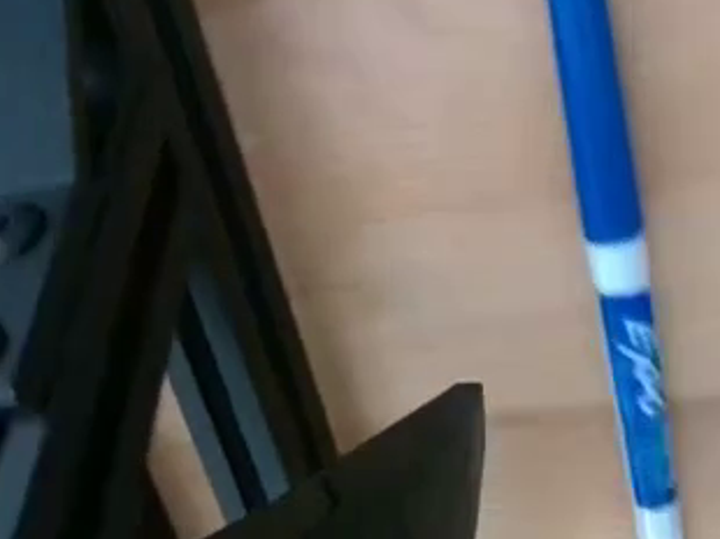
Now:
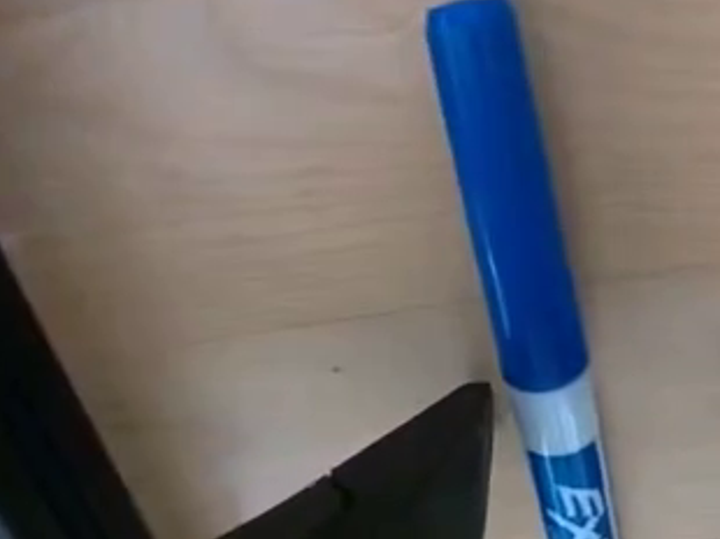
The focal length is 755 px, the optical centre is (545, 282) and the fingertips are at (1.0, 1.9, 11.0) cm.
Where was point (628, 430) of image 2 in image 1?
[677, 304]
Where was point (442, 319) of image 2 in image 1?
[544, 209]
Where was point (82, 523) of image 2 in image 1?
[280, 364]
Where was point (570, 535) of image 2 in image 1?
[631, 363]
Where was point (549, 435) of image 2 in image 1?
[617, 287]
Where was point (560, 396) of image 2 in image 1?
[626, 257]
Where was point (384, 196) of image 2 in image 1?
[508, 117]
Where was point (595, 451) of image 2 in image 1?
[649, 302]
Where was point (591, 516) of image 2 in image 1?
[648, 349]
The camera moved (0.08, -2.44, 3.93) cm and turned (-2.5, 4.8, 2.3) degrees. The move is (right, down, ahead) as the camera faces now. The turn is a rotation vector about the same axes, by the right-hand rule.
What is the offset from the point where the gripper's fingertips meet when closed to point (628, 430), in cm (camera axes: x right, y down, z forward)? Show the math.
Match in image 1: (677, 304)
Lens distortion: small
Corrected for the turn = (677, 304) rotated by (2.5, -4.8, -2.3) degrees = (613, 267)
Disparity in y = 267 − 430 = -163 px
Pixels from centre = 267 − 282 = -15 px
Depth = (focal length × move down − pixels from centre × move ahead) ÷ disparity = (755 × (-2.44) − (-15) × 3.93) ÷ (-163) = (-1842.2 − (-58.95)) ÷ (-163) = -1783.25 ÷ (-163) = 10.9 cm
Right of the camera = (x − centre x) × depth ÷ focal length = (628 − 545) × 10.9 ÷ 755 = 1.2 cm
Down from the camera = (y − centre y) × depth ÷ focal length = (430 − 282) × 10.9 ÷ 755 = 2.1 cm
From the fingertips = (right, down, depth) − fingertips = (1.2, 2.1, 10.9) − (1.0, 1.9, 11.0) = (0.2, 0.2, -0.1) cm
Between the fingers? yes
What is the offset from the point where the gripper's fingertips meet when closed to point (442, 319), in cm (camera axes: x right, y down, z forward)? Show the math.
Match in image 1: (544, 209)
Lens distortion: small
Corrected for the turn = (544, 209) rotated by (2.5, -4.8, -2.3) degrees = (477, 177)
Disparity in y = 177 − 319 = -142 px
Pixels from centre = 177 − 282 = -105 px
Depth = (focal length × move down − pixels from centre × move ahead) ÷ disparity = (755 × (-2.44) − (-105) × 3.93) ÷ (-142) = (-1842.2 − (-412.65)) ÷ (-142) = -1429.55 ÷ (-142) = 10.1 cm
Right of the camera = (x − centre x) × depth ÷ focal length = (442 − 545) × 10.1 ÷ 755 = -1.4 cm
Down from the camera = (y − centre y) × depth ÷ focal length = (319 − 282) × 10.1 ÷ 755 = 0.5 cm
From the fingertips = (right, down, depth) − fingertips = (-1.4, 0.5, 10.1) − (1.0, 1.9, 11.0) = (-2.4, -1.4, -0.9) cm
Between the fingers? maybe
